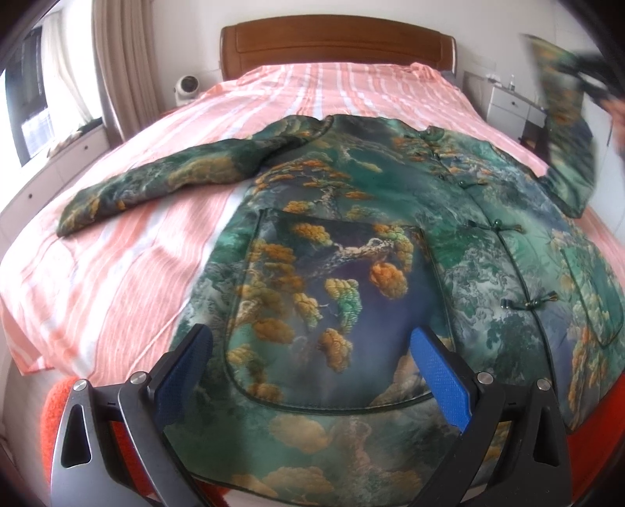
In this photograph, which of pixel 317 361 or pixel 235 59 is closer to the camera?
pixel 317 361

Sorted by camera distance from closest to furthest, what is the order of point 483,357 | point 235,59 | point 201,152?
point 483,357 → point 201,152 → point 235,59

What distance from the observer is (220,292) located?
0.488 ft

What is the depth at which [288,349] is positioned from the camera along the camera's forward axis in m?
0.13

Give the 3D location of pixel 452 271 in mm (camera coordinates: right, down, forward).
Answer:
(111, 9, 163)

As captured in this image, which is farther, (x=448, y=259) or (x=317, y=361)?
(x=448, y=259)

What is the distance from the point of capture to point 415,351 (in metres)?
0.10

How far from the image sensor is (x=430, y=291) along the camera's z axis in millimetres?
149

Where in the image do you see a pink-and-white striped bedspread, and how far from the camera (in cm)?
[129,281], 18.7 cm

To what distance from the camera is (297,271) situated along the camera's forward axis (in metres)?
0.16

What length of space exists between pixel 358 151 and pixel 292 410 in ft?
1.05

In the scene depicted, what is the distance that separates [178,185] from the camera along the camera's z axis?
27.0 centimetres

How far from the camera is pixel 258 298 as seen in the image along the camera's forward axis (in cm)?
14.8

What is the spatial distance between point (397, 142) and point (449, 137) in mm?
170

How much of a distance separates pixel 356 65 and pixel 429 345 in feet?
5.96

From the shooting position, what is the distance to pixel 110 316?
0.16 metres

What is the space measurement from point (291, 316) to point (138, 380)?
0.313 ft

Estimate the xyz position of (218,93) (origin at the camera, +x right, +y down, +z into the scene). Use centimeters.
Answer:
(-66.0, -120.2, 134.2)
